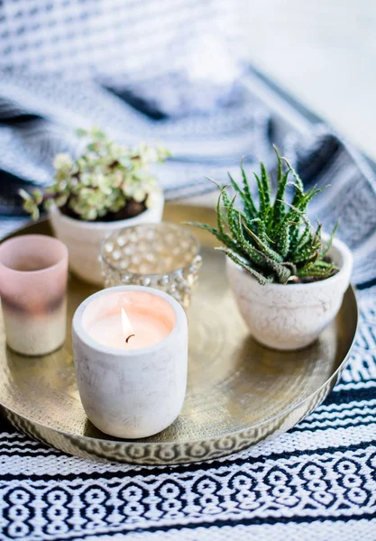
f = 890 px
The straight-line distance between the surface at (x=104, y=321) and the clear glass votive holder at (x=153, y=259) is 15.9 cm.
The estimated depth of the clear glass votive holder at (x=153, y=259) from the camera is 76.1 cm.
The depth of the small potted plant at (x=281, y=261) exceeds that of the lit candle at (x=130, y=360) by 9.3 cm.
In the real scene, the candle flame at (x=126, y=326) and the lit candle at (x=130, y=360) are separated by 5.2 cm, point to point.
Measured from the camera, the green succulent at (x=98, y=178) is 72.7 cm away.
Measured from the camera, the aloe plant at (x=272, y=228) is 65.7 cm away.
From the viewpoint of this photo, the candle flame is 60.3 cm away.
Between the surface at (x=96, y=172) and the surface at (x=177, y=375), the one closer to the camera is the surface at (x=177, y=375).
